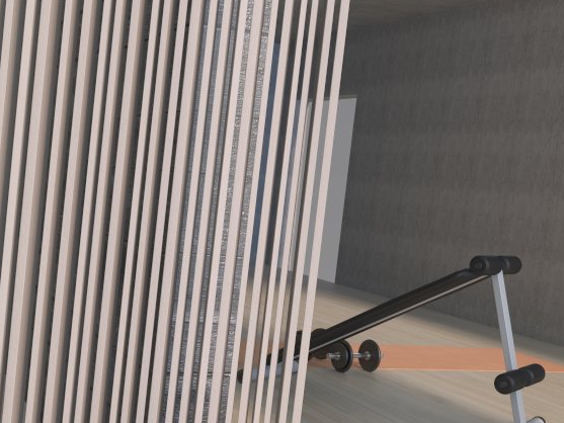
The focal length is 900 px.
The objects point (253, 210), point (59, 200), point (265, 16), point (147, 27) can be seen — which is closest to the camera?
point (59, 200)

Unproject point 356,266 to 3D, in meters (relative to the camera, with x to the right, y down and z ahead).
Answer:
(0.78, 0.58, 9.41)

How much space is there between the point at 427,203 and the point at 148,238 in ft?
23.0

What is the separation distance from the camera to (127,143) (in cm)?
155

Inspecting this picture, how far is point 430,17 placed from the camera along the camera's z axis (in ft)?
28.5

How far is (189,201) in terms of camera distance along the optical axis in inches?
62.9

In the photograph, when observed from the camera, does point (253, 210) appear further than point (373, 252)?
No

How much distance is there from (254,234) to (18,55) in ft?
32.6

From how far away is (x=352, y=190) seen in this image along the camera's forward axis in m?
9.63

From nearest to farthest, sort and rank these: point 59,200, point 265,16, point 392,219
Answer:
point 59,200
point 265,16
point 392,219

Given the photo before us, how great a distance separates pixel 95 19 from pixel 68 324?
0.53 m

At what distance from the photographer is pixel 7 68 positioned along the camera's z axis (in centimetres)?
144

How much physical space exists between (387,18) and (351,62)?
862 mm

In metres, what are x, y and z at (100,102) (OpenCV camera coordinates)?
(-0.31, -0.18, 1.51)

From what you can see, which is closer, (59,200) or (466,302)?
(59,200)

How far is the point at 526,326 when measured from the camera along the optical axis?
712 centimetres

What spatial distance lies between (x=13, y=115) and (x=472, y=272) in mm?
2584

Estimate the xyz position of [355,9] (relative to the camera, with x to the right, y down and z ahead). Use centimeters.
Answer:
(72, -197, 888)

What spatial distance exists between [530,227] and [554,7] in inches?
68.3

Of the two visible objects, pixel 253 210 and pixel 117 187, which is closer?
pixel 117 187

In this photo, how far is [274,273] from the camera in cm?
168

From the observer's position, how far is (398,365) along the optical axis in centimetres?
513

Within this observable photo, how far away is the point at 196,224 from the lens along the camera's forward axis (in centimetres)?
215
